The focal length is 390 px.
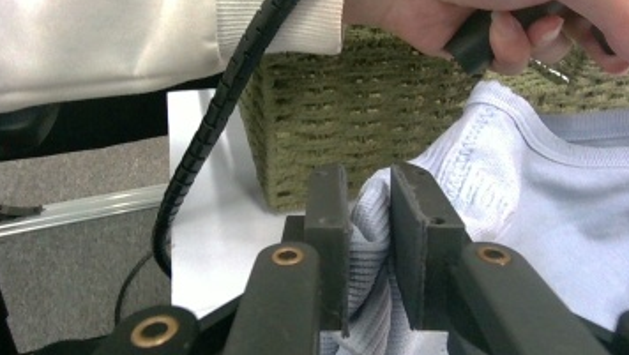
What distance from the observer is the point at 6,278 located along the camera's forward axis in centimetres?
100.2

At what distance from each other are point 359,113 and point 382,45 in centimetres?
4.3

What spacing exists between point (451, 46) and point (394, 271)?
5.26 inches

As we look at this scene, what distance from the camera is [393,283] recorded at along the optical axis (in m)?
0.097

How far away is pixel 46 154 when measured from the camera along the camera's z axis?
1127mm

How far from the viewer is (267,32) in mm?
161

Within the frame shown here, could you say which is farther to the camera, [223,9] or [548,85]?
[548,85]

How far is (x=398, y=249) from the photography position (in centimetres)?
9.4

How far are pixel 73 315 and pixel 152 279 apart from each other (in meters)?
0.183

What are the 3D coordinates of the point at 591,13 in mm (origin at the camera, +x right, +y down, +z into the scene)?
(114, -68, 151)

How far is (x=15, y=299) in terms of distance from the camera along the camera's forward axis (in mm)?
961

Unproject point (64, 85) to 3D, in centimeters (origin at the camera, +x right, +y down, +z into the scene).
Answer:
(-12.1, -4.5, 18.9)

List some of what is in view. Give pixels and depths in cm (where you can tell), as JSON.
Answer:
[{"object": "white sleeve", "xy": [90, 22], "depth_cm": 17.5}, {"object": "black cable", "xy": [214, 112]}]

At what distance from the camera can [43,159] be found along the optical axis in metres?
1.355

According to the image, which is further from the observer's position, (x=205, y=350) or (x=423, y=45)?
(x=423, y=45)

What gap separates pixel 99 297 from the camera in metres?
0.964

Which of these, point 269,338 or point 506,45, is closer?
point 269,338

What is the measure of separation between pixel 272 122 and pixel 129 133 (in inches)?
42.72
